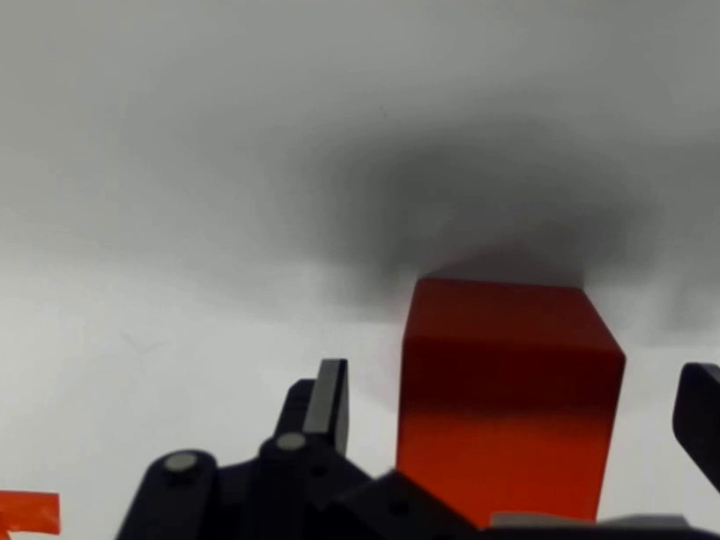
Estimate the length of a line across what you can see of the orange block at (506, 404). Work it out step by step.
Real span ~ 4.9 cm
Edges: (399, 397), (615, 412)
Span in the image = sqrt((615 - 399)**2 + (412 - 397)**2) = 217 px
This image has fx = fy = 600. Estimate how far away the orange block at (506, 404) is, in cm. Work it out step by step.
Depth = focal length * real span / span in the image = 600 * 4.9 / 217 = 13.5 cm
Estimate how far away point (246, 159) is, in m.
0.176
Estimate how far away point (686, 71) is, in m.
0.158
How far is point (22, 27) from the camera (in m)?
0.169
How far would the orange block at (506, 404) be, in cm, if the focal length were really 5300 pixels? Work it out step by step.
Depth = focal length * real span / span in the image = 5300 * 4.9 / 217 = 119.7 cm
